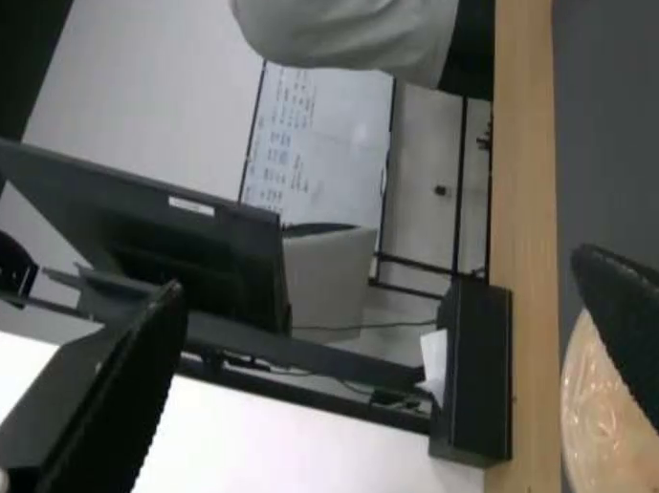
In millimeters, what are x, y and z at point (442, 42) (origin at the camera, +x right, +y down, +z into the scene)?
(302, -408, 1221)

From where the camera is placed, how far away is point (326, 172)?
2.880 meters

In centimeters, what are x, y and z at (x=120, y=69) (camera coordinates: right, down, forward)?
(-144.5, -92.1, 320.6)

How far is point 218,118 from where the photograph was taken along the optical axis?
123.80 inches

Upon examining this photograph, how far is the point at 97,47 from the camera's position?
10.597ft

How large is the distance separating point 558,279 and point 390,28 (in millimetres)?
783

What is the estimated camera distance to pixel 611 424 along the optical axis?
387mm

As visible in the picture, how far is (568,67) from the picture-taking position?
0.649 m

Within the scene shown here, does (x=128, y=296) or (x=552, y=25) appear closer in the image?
(x=552, y=25)

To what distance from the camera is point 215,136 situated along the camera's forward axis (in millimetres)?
3122

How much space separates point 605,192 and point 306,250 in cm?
134.9

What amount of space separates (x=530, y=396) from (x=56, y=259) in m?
3.059

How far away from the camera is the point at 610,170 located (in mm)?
512

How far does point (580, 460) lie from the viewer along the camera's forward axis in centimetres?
39.7

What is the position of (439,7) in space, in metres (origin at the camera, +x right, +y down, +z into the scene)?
(0.286, -0.466, 1.187)

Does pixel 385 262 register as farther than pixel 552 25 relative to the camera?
Yes

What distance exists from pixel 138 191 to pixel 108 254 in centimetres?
19.1

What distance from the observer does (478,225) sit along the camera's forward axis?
3.036 meters

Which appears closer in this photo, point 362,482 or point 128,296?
point 362,482

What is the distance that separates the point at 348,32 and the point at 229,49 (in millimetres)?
2228

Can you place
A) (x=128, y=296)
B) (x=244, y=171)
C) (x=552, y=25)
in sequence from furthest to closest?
(x=244, y=171), (x=128, y=296), (x=552, y=25)

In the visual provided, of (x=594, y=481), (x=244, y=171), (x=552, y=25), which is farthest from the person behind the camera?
(x=244, y=171)

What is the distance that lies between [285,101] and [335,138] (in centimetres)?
36.8
